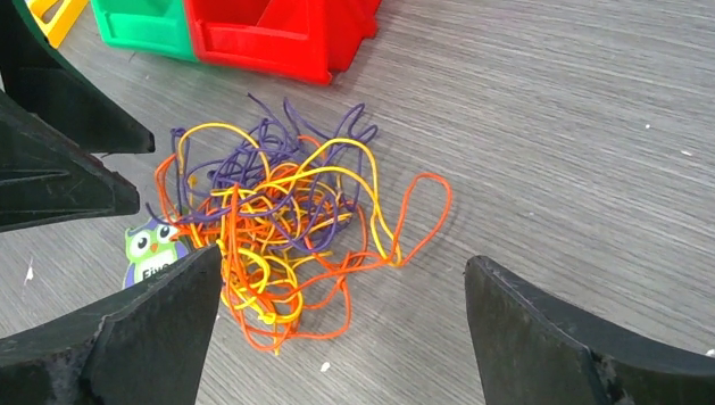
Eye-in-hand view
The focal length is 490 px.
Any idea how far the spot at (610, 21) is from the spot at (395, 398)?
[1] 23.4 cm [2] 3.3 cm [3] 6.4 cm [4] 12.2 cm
[1]
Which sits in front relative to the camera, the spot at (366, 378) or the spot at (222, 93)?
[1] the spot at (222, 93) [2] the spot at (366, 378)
[2]
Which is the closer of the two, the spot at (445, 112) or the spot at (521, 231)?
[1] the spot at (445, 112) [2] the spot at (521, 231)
[2]
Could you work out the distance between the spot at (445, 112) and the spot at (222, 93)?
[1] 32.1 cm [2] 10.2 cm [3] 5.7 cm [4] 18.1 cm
[4]
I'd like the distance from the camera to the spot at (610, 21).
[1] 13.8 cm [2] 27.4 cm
[2]
